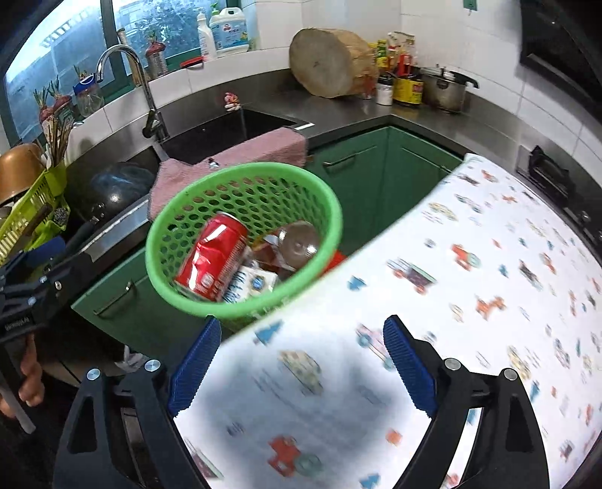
> camera to the sink seen at (226, 128) distance pls
[centimetres] A rough figure will do. Leave out the unit.
72
> Tell me the distance from the viewpoint to pixel (290, 127). [centimetres] A rough figure will do. Leave out the unit.
51
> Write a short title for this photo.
Gripper view of a kitchen counter
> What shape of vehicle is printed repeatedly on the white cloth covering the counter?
Cars
> Say which is nearer to the lens: pixel (366, 316) or the pink towel seen at (233, 158).
pixel (366, 316)
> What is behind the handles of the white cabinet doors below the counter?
The cabinet doors are green, not white.
